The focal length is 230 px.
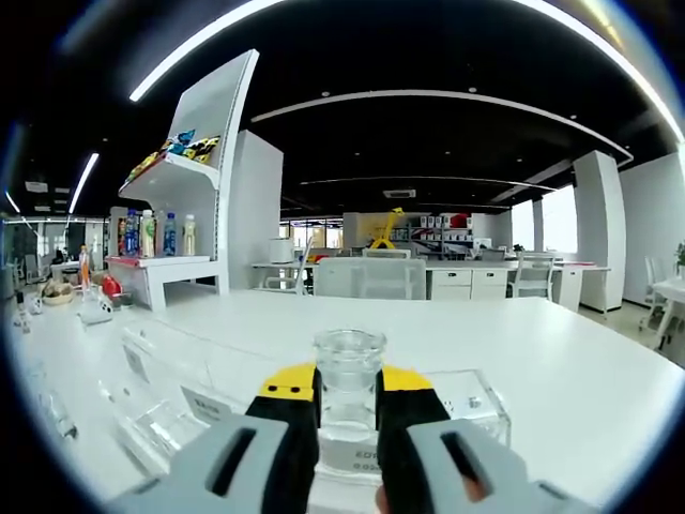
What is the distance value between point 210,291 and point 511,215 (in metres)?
6.38

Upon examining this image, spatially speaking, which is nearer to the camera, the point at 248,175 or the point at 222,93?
the point at 222,93

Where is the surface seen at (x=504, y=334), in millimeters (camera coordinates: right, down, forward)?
(356, 180, 415)

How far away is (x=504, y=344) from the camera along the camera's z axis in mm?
370

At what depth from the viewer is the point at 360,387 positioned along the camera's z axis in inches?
3.66

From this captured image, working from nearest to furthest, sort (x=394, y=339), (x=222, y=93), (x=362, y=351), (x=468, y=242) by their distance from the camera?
(x=362, y=351) → (x=394, y=339) → (x=222, y=93) → (x=468, y=242)

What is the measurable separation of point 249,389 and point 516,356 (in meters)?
0.46

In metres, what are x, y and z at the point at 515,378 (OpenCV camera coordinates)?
(0.256, 0.190, 0.244)

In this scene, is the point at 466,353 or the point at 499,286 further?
the point at 499,286

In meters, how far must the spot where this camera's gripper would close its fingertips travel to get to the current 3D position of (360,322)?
0.46

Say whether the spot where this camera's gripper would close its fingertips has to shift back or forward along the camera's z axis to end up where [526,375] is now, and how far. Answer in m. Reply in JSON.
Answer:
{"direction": "forward", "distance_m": 0.116}

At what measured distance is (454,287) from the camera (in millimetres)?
1978

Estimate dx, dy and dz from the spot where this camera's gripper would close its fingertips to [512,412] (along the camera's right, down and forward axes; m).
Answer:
(0.188, 0.138, 0.047)

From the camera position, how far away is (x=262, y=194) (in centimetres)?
297.9

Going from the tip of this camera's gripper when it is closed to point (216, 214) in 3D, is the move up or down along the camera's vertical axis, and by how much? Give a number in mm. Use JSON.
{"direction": "up", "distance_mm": 233}

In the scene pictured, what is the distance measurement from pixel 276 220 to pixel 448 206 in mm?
4217

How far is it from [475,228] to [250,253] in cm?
509.5

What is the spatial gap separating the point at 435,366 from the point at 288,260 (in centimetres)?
240.4

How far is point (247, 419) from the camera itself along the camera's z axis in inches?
2.07

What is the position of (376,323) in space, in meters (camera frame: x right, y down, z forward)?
(0.064, 0.173, 0.566)

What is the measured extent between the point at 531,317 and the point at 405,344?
424 millimetres

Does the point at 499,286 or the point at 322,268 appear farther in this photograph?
the point at 499,286

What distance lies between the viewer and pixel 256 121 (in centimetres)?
263.4

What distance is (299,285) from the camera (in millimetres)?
1423

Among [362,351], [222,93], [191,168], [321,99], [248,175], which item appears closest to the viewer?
[362,351]

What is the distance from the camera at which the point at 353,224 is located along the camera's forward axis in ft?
18.67

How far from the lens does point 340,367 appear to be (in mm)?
91
